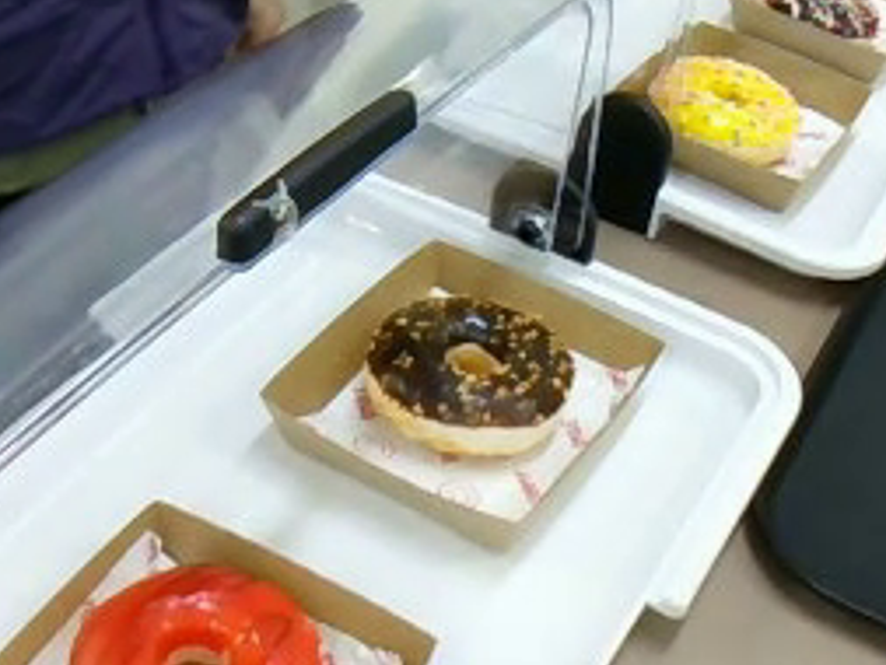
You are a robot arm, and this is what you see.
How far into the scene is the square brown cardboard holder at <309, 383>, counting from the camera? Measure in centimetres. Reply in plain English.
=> The square brown cardboard holder at <309, 383> sits 56.0 centimetres from the camera.
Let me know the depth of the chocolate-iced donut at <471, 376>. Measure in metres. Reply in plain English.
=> Measured from the camera, the chocolate-iced donut at <471, 376> is 0.561 metres away.
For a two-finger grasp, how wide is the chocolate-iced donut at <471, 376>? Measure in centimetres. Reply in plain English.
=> Width-wise, the chocolate-iced donut at <471, 376> comes in at 8.9 centimetres.
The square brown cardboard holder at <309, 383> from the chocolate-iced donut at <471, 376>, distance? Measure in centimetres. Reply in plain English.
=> The square brown cardboard holder at <309, 383> and the chocolate-iced donut at <471, 376> are 7.2 centimetres apart.
